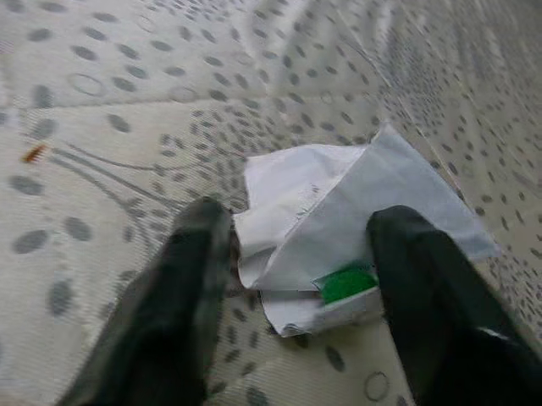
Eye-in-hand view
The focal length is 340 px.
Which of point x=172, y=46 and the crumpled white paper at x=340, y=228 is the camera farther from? point x=172, y=46
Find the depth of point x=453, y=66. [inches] 11.5
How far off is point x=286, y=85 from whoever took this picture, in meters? 0.170
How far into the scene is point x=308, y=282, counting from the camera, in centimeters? 11.1
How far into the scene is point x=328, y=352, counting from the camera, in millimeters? 112
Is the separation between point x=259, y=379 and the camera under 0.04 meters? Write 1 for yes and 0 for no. 0
